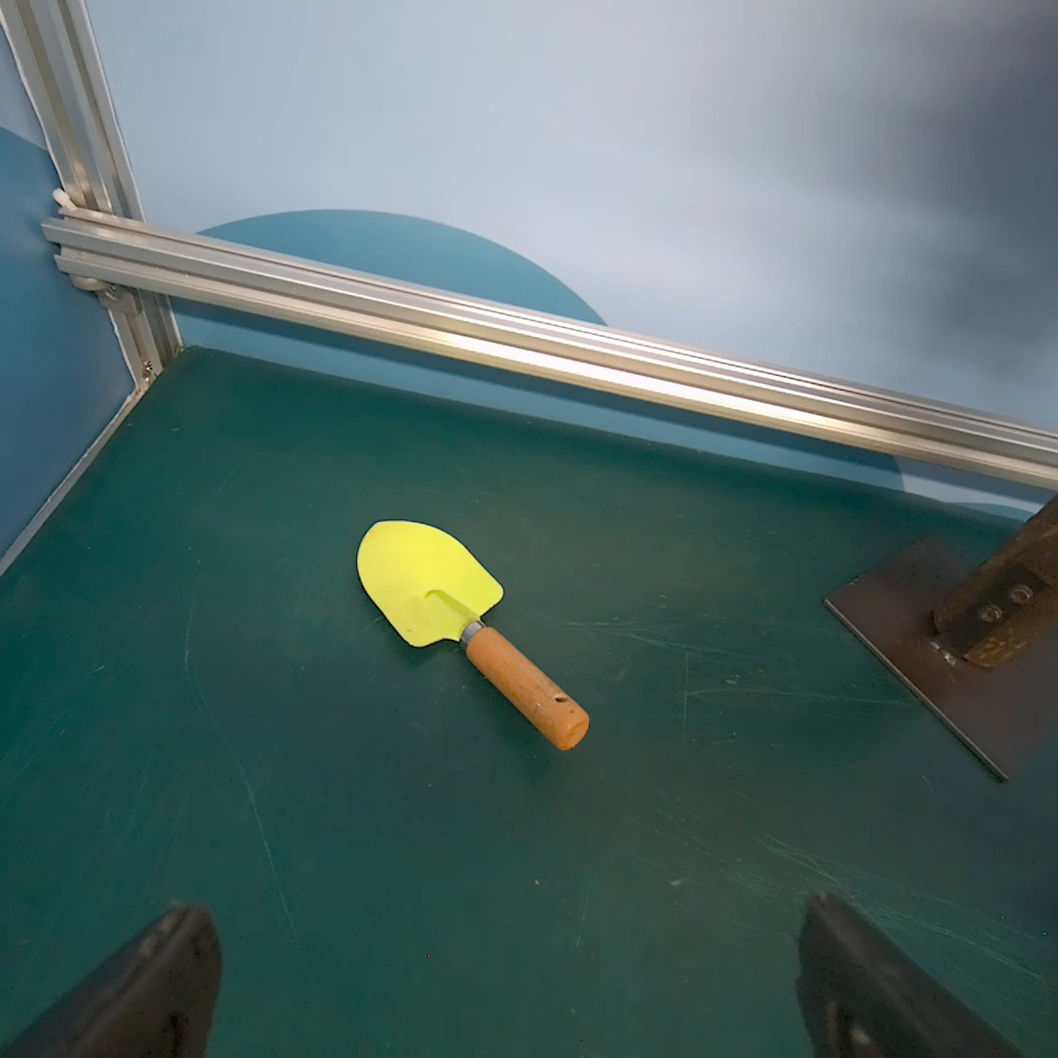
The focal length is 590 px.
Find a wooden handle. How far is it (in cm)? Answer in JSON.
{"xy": [525, 685], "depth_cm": 31.1}
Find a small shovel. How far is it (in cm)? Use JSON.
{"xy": [431, 589], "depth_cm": 36.5}
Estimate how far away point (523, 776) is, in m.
0.310
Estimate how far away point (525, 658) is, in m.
0.325
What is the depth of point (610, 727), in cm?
33.3
